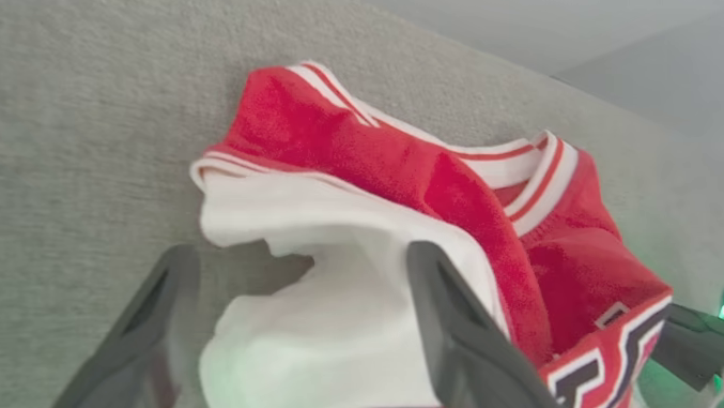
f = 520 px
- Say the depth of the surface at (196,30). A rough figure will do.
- About 18 centimeters.
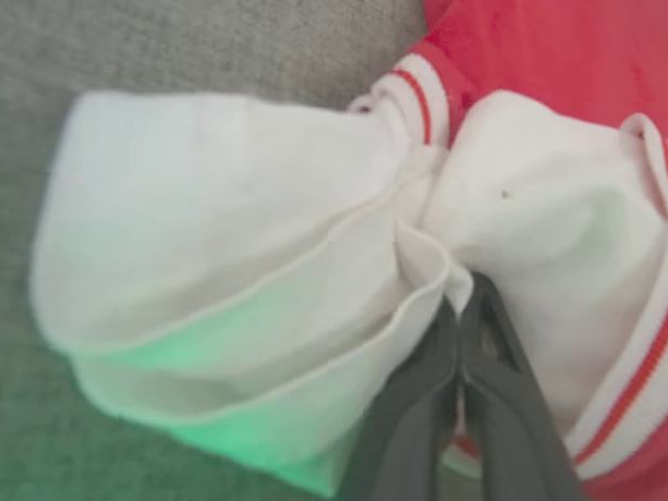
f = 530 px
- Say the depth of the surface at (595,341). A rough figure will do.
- About 9 centimeters.
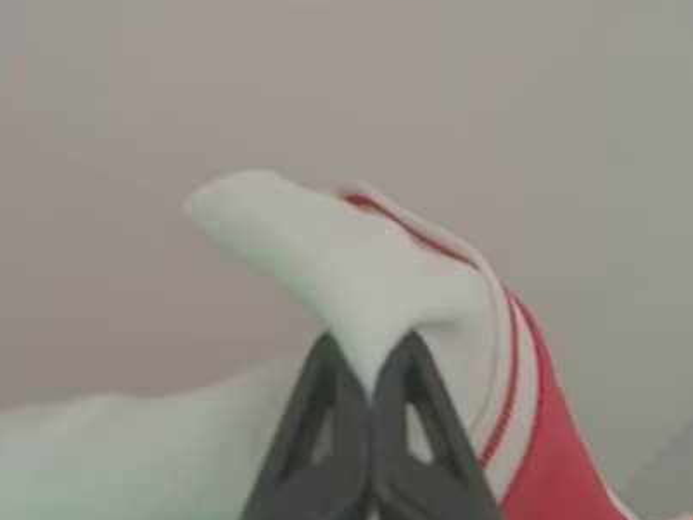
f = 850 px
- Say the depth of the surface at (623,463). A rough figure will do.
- About 63 centimeters.
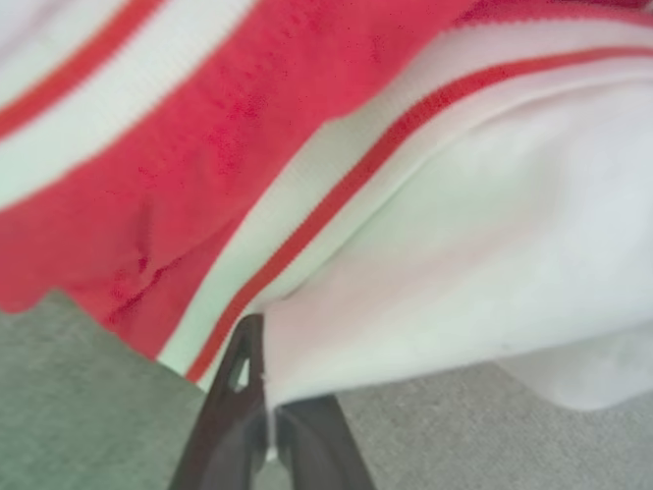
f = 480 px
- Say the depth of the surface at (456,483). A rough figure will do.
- About 15 centimeters.
